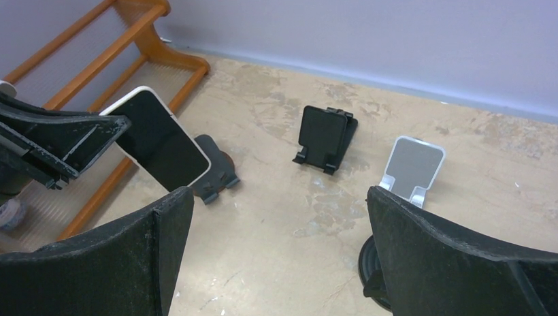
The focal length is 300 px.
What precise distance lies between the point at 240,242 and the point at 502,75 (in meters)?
0.519

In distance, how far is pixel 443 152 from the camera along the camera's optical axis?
0.377m

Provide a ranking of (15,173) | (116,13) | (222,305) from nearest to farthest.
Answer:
(15,173) → (222,305) → (116,13)

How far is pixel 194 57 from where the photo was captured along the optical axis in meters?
0.647

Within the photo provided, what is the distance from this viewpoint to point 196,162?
418mm

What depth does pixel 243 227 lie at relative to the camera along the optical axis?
454 mm

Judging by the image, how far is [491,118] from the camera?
1.669 ft

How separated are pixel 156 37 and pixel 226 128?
27.2 cm

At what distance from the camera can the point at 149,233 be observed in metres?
0.101

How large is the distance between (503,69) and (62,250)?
0.623m

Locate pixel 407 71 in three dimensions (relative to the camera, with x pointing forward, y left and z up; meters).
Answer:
(0.565, -0.248, 0.167)

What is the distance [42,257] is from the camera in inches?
2.38

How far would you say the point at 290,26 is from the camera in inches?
23.20

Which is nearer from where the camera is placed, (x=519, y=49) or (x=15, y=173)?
(x=15, y=173)

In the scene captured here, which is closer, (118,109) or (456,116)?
(118,109)

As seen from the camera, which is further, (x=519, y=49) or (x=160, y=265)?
(x=519, y=49)

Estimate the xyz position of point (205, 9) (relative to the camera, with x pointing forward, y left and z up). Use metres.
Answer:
(0.641, 0.160, 0.320)

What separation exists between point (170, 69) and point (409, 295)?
70.0 centimetres

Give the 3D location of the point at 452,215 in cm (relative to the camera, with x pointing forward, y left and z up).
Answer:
(42.3, -25.3, -8.4)

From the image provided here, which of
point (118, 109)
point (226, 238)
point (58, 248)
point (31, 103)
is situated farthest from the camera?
point (31, 103)

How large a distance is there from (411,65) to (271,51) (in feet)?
0.972

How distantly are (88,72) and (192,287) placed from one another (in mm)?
363

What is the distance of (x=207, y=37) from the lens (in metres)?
0.708
